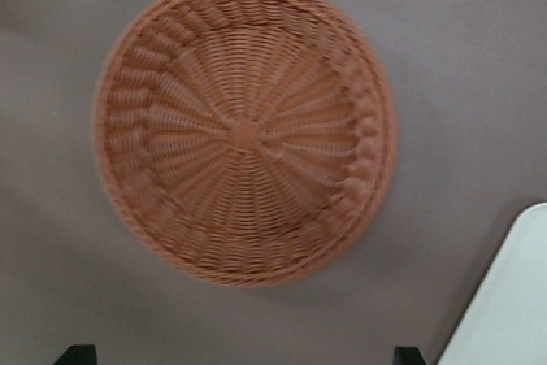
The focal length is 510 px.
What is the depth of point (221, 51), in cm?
50.7
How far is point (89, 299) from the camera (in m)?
0.591
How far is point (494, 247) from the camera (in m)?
0.512
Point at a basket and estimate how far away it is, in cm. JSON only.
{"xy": [247, 113], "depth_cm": 51.3}
